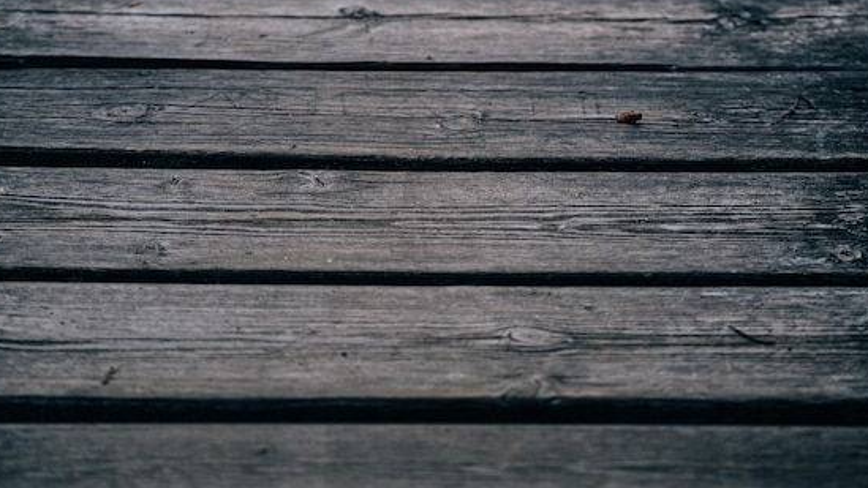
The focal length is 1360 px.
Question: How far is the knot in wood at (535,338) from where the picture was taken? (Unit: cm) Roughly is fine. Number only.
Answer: 121

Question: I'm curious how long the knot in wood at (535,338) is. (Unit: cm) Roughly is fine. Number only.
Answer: 7

